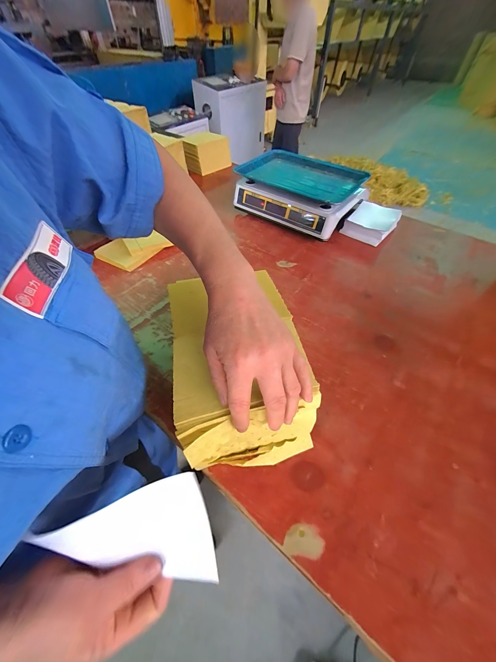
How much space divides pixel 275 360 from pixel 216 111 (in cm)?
240.0

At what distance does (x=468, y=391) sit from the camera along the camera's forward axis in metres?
0.386

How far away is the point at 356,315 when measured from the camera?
49.7 cm

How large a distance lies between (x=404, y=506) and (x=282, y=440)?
162 mm

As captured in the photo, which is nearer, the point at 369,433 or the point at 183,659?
the point at 369,433

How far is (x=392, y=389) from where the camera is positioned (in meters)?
0.390

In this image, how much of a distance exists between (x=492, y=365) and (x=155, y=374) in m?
0.593

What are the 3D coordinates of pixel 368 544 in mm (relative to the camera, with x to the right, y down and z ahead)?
(137, 242, 268)

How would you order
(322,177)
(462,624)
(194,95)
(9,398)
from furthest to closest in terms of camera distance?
(194,95), (322,177), (462,624), (9,398)

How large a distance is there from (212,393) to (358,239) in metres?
0.624

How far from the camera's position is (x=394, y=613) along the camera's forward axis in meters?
0.238

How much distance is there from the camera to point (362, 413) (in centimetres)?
36.1

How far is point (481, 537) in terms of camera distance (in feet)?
0.900

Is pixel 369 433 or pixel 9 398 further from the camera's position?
pixel 369 433

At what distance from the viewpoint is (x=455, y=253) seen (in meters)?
0.652

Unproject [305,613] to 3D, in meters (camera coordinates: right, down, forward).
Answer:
(0.201, 0.987, 0.829)

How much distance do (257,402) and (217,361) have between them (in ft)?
0.210

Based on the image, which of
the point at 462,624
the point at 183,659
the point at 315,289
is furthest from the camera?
the point at 183,659

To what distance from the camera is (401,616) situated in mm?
237

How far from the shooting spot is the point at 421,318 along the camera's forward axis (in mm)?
492

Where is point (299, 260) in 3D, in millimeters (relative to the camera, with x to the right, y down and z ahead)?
(130, -179, 603)

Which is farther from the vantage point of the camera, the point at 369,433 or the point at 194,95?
the point at 194,95

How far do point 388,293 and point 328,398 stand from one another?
1.030ft
